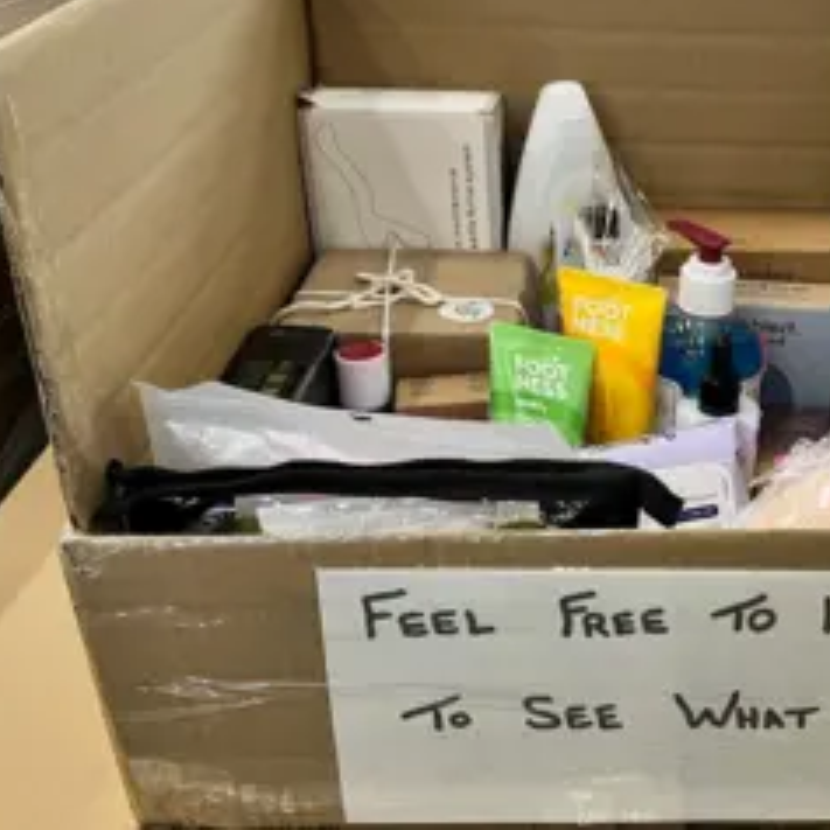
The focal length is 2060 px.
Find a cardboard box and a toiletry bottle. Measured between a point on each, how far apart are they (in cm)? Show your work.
Cardboard box: pixel (415, 320), depth ≈ 113.1 cm
Toiletry bottle: pixel (705, 323), depth ≈ 114.4 cm
Offset across the image ≈ 16.0 cm
Depth offset = 114.4 − 113.1 = 1.3 cm
Total distance = √(offset across the image² + depth offset²) = √(16.0² + 1.3²) = 16.1 cm
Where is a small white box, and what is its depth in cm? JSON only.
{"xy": [404, 169], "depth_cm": 120.0}
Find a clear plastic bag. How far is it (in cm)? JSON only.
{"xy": [316, 432], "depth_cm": 95.1}
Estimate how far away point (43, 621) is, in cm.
100.1
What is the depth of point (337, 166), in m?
1.205
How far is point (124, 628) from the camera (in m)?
0.851
